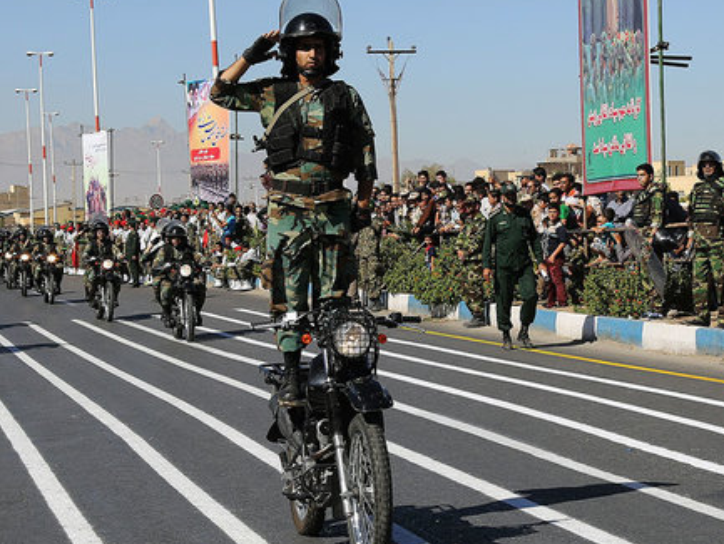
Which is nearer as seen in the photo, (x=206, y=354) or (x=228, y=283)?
(x=206, y=354)

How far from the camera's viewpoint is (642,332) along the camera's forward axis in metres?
15.5

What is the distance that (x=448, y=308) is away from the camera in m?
20.9

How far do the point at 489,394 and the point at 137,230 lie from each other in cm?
2689

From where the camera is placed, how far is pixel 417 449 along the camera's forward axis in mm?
8320

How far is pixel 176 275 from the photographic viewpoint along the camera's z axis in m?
18.3

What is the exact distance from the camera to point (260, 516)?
6.50 m

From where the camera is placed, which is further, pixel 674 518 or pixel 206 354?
pixel 206 354

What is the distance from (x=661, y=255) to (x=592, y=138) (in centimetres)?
513

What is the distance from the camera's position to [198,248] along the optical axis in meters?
37.2

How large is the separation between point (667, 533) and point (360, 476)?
5.51 ft

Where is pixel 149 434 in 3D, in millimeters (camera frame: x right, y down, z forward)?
(-1605, 1227, 9253)

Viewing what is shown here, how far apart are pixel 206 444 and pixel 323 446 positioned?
3297 mm

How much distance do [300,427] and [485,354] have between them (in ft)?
30.0

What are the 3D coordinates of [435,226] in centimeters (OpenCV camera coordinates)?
(142, -87, 2387)

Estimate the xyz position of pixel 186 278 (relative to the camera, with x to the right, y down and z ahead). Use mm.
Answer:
(-2587, 99, 18041)

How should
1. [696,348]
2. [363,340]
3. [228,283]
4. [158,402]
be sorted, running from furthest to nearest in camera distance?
1. [228,283]
2. [696,348]
3. [158,402]
4. [363,340]

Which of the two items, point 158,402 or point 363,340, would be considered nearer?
point 363,340

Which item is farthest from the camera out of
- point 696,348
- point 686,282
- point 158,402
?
point 686,282

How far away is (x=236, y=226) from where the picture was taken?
1309 inches

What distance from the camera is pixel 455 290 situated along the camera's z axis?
2060cm

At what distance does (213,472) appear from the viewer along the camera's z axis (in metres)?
7.70

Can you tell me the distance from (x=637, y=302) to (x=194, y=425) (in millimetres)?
8703
